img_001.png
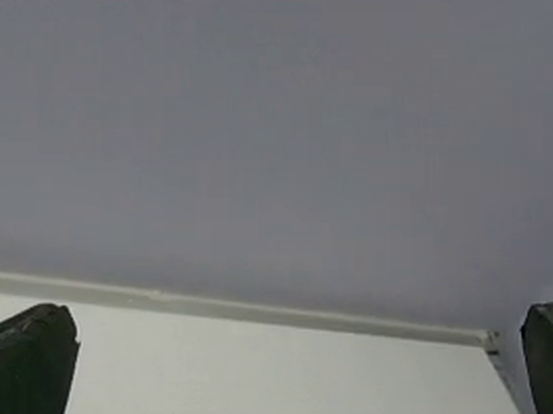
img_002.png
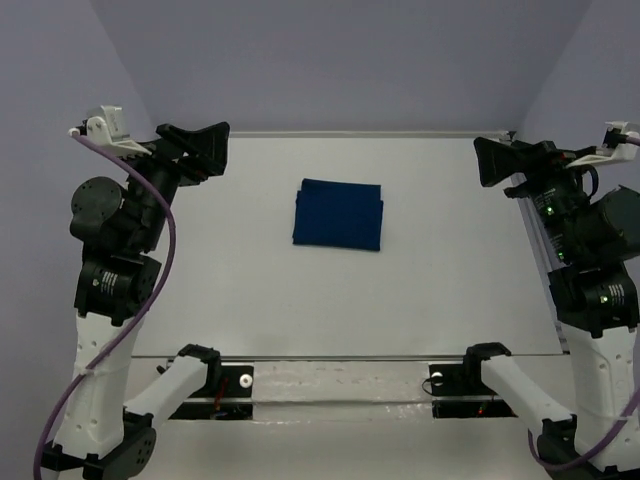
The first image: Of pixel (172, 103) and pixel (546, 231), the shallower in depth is pixel (172, 103).
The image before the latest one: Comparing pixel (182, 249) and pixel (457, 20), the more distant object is pixel (182, 249).
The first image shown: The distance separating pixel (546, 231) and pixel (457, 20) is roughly 39.8 cm.
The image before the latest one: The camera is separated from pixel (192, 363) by 81.8 cm.
